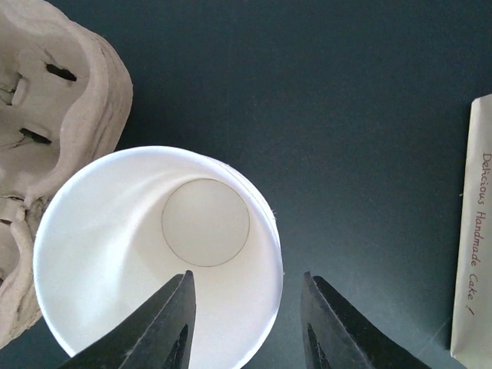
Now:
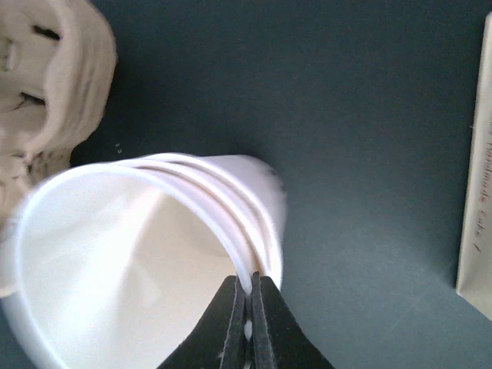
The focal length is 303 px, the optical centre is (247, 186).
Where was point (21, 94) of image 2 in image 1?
[21, 130]
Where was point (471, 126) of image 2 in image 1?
[461, 194]
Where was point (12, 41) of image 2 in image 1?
[22, 77]
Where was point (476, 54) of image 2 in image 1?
[462, 131]
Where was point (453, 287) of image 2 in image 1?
[447, 348]
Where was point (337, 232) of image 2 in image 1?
[337, 290]
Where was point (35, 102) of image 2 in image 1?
[37, 140]
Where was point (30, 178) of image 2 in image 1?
[26, 224]
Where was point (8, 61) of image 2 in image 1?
[14, 96]
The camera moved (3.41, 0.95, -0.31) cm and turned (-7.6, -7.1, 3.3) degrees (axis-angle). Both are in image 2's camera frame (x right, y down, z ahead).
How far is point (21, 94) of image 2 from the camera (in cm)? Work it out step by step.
In image 1: (21, 130)
Lens distortion: small
With the camera's turn undone = (21, 130) rotated by (7.6, 7.1, -3.3) degrees = (66, 105)
Shift in x = 66 - 21 = 45 px
Pixels from centre = 66 - 247 = -181 px
Depth = (focal length * move right - pixels from centre * move ahead) / shift = (303 * 3.41 - (-181) * (-0.31)) / 45 = (1033.23 - 56.11) / 45 = 977.12 / 45 = 21.7 cm
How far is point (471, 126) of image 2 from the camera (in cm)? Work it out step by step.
In image 1: (461, 194)
Lens distortion: small
With the camera's turn undone = (461, 194) rotated by (7.6, 7.1, -3.3) degrees = (524, 137)
Shift in x = 524 - 471 = 53 px
Pixels from centre = 524 - 247 = 277 px
Depth = (focal length * move right - pixels from centre * move ahead) / shift = (303 * 3.41 - 277 * (-0.31)) / 53 = (1033.23 - (-85.87)) / 53 = 1119.1 / 53 = 21.1 cm
